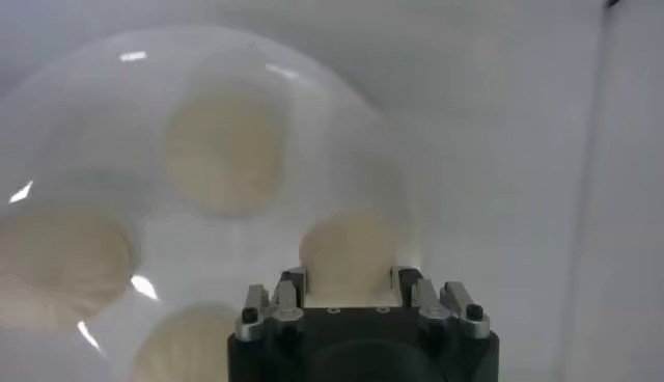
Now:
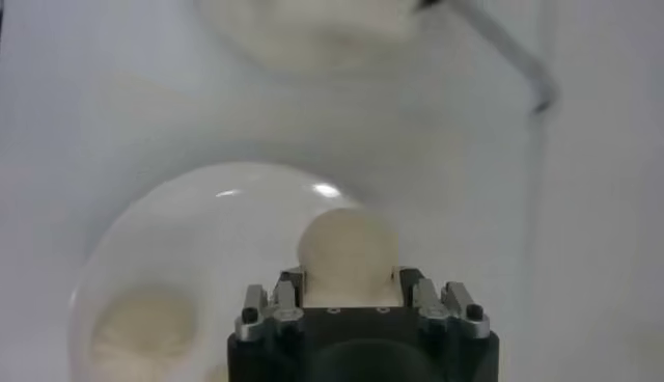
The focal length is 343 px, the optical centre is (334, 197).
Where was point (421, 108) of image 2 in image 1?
out of view
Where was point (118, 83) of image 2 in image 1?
out of view
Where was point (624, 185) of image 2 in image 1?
out of view
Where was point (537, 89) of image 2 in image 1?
out of view
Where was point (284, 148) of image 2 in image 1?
[268, 19]
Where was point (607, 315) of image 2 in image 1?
out of view
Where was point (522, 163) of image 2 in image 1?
[587, 69]
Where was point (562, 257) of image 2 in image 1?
[629, 197]
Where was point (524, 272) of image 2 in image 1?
[580, 213]
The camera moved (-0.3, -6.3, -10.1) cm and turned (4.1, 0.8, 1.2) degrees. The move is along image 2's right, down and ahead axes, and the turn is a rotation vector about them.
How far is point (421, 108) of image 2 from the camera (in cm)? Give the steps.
In image 1: out of view, so can't triangulate
Depth ≈ 41.3 cm
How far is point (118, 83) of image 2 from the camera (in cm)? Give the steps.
In image 1: out of view, so can't triangulate
Depth ≈ 32.7 cm
